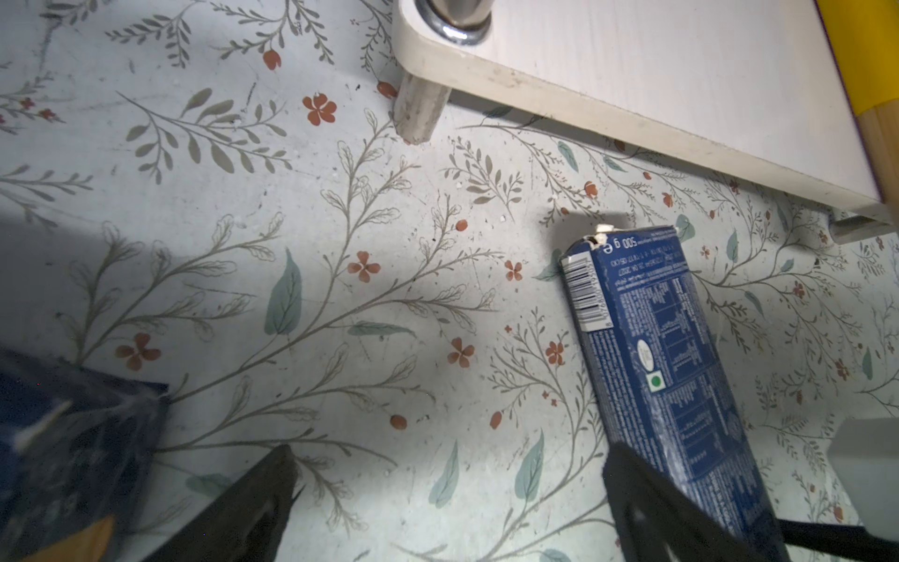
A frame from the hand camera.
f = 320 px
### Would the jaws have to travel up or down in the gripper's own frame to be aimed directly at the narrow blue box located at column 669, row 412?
down

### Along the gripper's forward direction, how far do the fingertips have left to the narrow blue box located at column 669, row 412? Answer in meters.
0.046

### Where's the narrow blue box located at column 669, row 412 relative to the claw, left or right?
right

